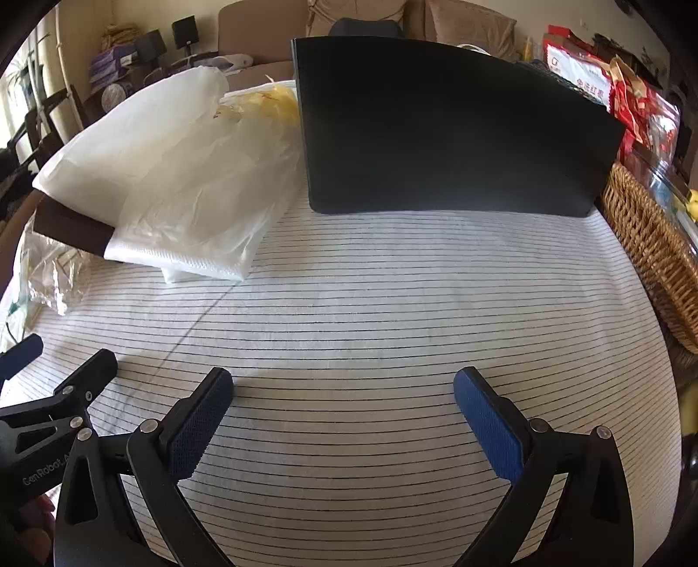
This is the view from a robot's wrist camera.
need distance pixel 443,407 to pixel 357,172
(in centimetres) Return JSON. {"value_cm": 14}
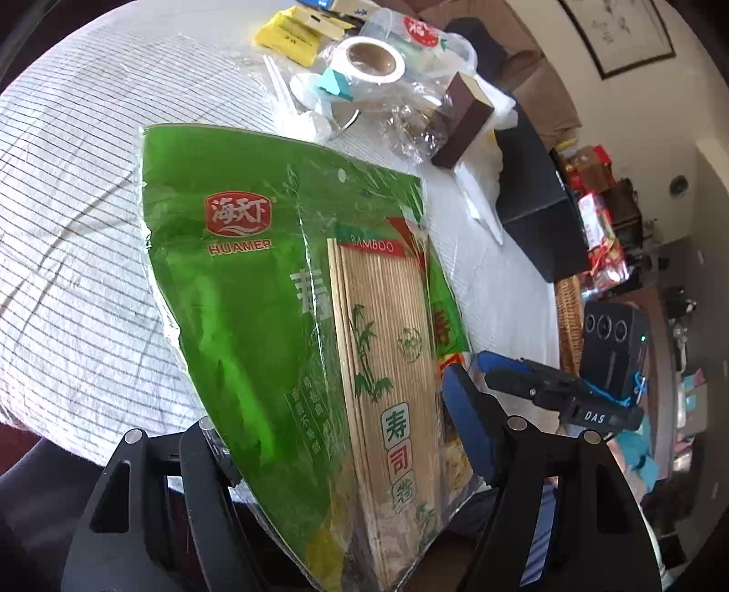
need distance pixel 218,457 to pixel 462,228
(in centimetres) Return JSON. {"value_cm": 28}
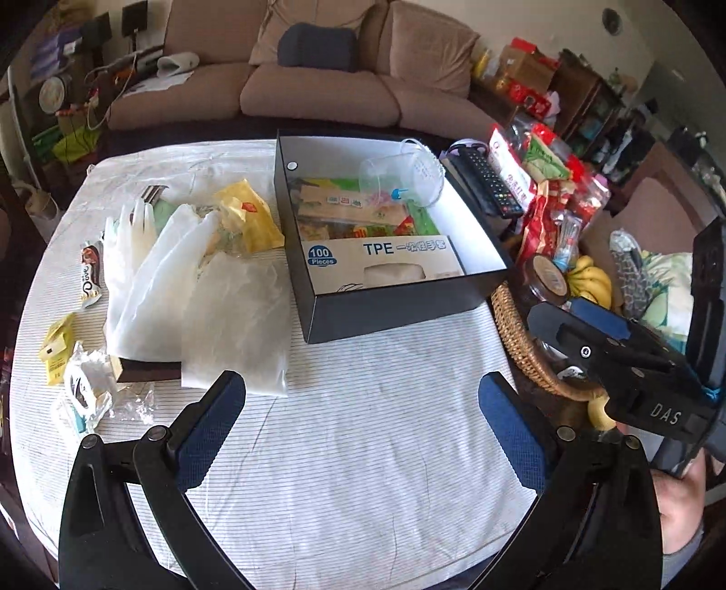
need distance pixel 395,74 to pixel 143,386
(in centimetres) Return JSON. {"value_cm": 163}
